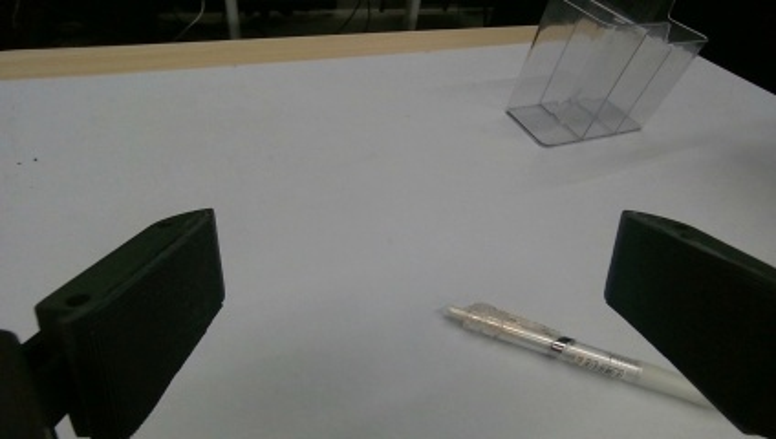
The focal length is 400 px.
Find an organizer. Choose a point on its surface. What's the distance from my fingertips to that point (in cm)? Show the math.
Where the fingertips would meet: at (423, 226), depth ~ 11.2 cm
Organizer: at (612, 52), depth ~ 28.5 cm
Forward = object depth - fingertip depth = 28.5 - 11.2 = 17.3 cm
Right of the fingertips ~ 15.2 cm
Down from the fingertips ~ -12.3 cm
Distance = sqrt(forward**2 + right**2 + down**2) = sqrt(17.3**2 + 15.2**2 + (-12.3)**2) = 26.1 cm
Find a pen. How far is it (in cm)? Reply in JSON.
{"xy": [484, 319], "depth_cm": 20.9}
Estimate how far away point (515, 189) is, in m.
0.290
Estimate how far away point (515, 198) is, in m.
0.284
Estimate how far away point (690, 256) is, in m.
0.075
